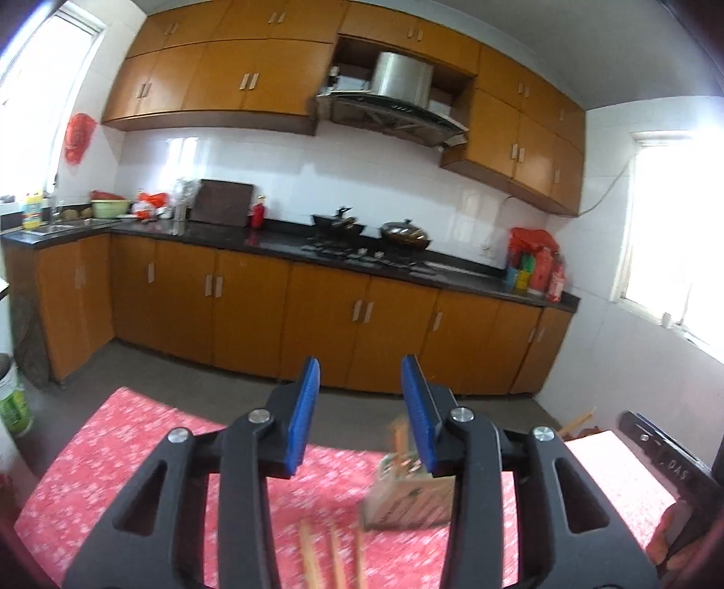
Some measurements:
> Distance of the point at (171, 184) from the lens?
155.0 centimeters
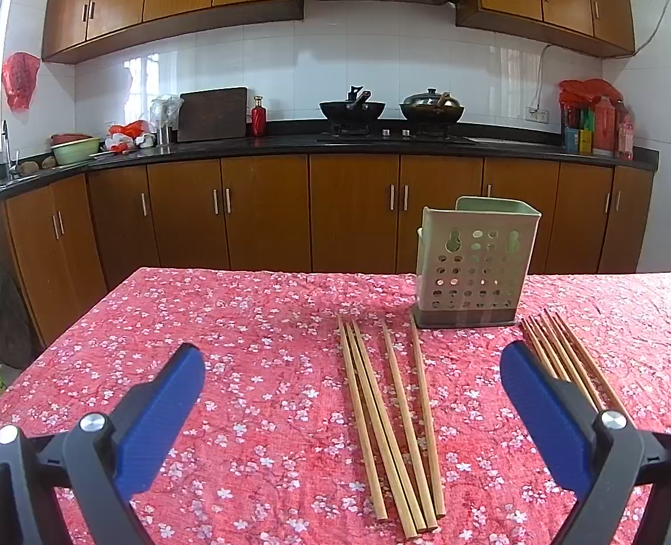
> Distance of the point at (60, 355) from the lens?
32.4 centimeters
